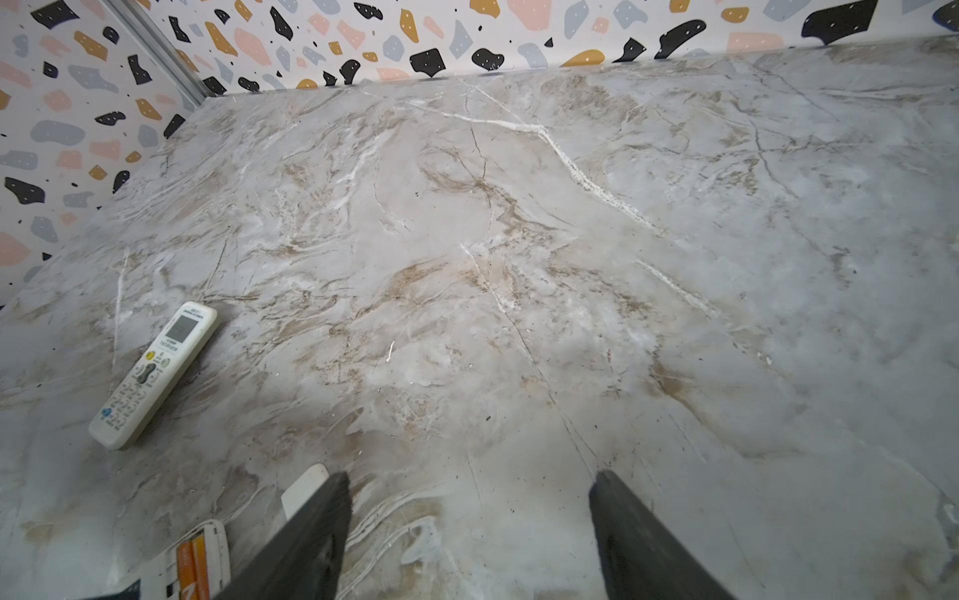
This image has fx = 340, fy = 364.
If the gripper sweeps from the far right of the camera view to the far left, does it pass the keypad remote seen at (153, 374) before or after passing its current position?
after
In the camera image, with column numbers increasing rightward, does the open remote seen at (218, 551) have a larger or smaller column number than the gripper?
smaller
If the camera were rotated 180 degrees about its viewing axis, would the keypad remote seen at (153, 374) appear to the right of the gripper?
yes
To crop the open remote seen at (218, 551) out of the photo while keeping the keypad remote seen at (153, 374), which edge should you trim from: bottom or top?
bottom
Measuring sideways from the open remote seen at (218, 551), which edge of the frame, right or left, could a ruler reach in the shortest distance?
left
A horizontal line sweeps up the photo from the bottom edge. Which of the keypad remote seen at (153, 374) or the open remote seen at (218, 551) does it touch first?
the open remote
